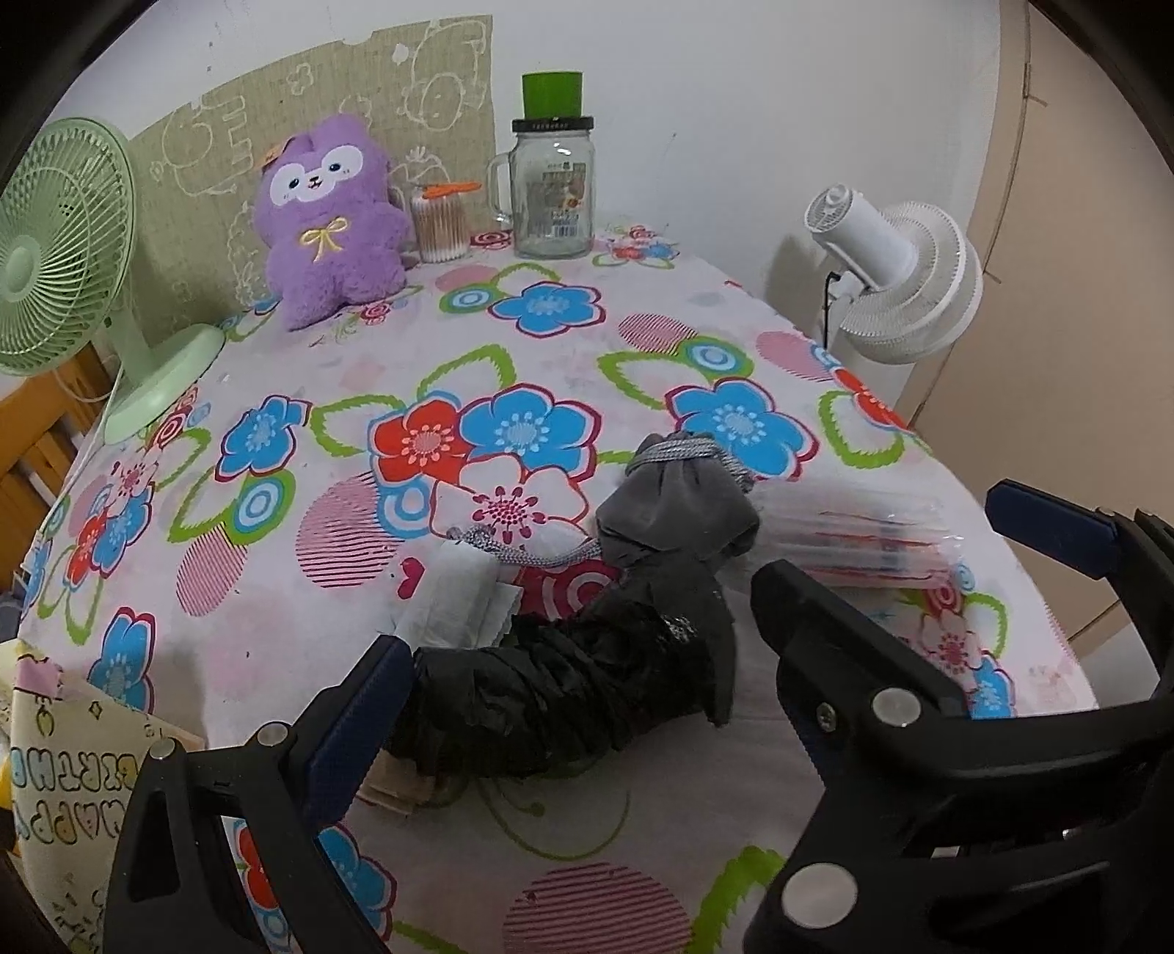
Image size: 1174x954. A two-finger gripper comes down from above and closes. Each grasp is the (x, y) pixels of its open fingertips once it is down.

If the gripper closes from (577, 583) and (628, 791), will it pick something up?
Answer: Yes

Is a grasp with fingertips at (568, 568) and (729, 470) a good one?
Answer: Yes

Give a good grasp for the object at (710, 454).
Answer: [[583, 583], [640, 781]]

